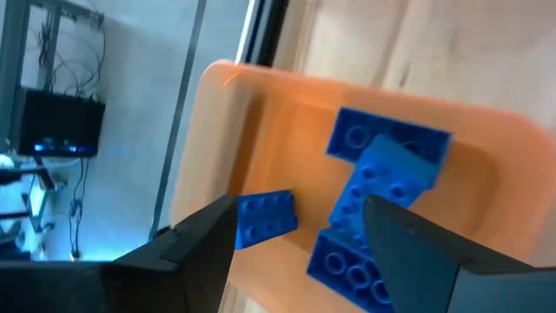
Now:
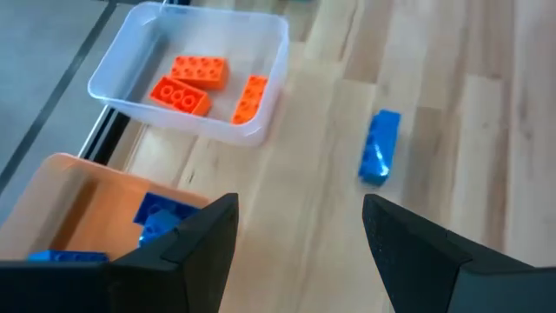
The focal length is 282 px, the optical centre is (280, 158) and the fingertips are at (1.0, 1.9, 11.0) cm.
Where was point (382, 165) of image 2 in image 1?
out of view
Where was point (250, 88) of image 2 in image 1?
out of view
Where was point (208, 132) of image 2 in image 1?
out of view
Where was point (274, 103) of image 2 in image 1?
out of view
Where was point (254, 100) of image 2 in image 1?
out of view
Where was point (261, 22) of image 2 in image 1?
out of view
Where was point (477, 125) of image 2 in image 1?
out of view
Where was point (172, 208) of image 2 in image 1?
[387, 130]
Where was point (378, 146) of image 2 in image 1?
out of view
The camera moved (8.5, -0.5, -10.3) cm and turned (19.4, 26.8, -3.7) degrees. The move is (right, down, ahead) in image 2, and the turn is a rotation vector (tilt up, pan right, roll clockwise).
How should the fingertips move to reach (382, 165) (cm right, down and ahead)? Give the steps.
In image 1: out of view, so can't triangulate
Depth by eye ≈ 24.8 cm
Right of the camera = (x - centre x) × depth / focal length = (382 - 280) × 24.8 / 282 = 9.0 cm
Down from the camera = (y - centre y) × depth / focal length = (165 - 158) × 24.8 / 282 = 0.6 cm
From the fingertips = (right, down, depth) - fingertips = (9.0, 0.6, 24.8) - (1.0, 1.9, 11.0) = (8.0, -1.3, 13.8) cm
Between the fingers? no
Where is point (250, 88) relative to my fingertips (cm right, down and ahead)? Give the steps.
In image 1: out of view, so can't triangulate
Depth by eye ≈ 30.4 cm
Right of the camera = (x - centre x) × depth / focal length = (250 - 280) × 30.4 / 282 = -3.2 cm
Down from the camera = (y - centre y) × depth / focal length = (88 - 158) × 30.4 / 282 = -7.5 cm
From the fingertips = (right, down, depth) - fingertips = (-3.2, -7.5, 30.4) - (1.0, 1.9, 11.0) = (-4.2, -9.4, 19.4) cm
Between the fingers? no
